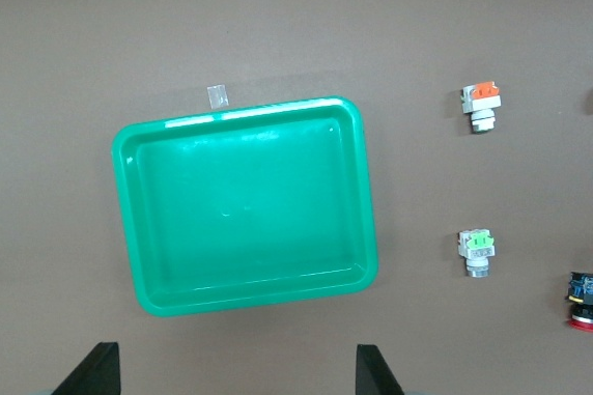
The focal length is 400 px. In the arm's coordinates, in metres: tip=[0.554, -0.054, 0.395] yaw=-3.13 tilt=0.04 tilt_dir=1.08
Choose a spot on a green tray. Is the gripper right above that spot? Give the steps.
Green tray: at (246, 202)
Spot straight below the gripper: (262, 211)
Gap right in the image ≈ -0.023 m
Gap up in the image ≈ 0.012 m
Image right, in the arm's axes = (cos(yaw), sin(yaw)) = (cos(-3.13), sin(-3.13)) = (-1.000, -0.012)
Image up, in the arm's axes = (-sin(yaw), cos(yaw)) = (0.012, -1.000)
Move = gap right × image right + gap up × image up = -0.023 × (-1.000, -0.012) + 0.012 × (0.012, -1.000) = (0.023, -0.012) m
New position = tip + move = (0.554, -0.054) + (0.023, -0.012) = (0.577, -0.066) m
Distance to move = √(0.023² + (-0.012)²) = 0.026 m
Lined up (within 0.02 m)? 0.026 ≥ 0.02, so no
